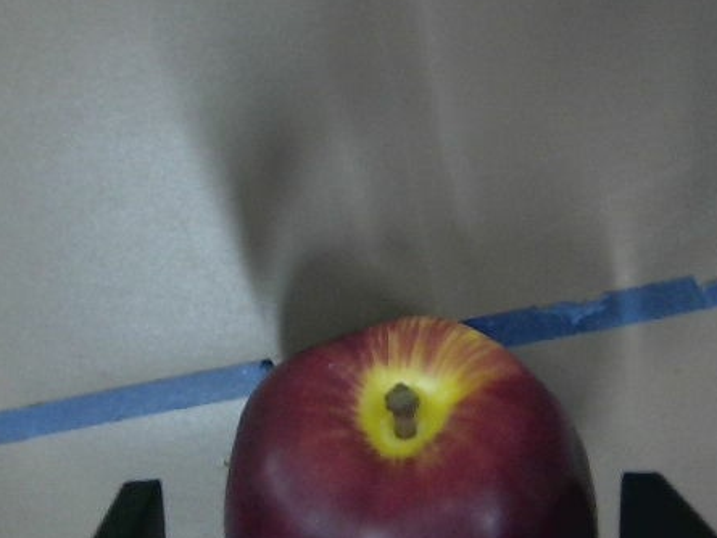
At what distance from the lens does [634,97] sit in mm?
158

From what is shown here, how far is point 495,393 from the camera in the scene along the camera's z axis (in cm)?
13.9

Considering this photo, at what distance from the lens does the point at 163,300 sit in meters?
0.18

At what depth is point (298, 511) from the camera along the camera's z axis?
0.13m

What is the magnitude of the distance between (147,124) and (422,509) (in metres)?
0.10

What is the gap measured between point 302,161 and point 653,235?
81mm

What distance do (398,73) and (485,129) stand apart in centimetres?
2.3

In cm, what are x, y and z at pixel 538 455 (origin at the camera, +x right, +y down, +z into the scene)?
(3.1, 3.2, 13.3)

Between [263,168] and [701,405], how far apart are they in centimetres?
12.4

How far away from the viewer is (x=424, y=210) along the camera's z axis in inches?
6.69

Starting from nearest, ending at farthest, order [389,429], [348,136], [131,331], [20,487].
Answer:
1. [389,429]
2. [348,136]
3. [131,331]
4. [20,487]

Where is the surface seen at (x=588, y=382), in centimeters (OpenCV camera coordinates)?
(5.7, 2.8, 19.0)

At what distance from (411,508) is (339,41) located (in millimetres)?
92

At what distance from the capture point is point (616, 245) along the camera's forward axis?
0.568ft

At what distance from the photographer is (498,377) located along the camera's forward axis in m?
0.14

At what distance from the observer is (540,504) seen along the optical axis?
129 mm

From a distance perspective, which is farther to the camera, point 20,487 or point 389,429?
point 20,487

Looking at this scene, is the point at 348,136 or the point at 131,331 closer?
the point at 348,136

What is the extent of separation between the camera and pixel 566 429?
0.469 feet

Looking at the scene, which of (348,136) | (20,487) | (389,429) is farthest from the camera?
(20,487)

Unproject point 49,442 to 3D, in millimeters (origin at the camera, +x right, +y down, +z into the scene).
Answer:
(-83, 46, 201)

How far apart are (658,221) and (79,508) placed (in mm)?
170

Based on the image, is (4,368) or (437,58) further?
(4,368)
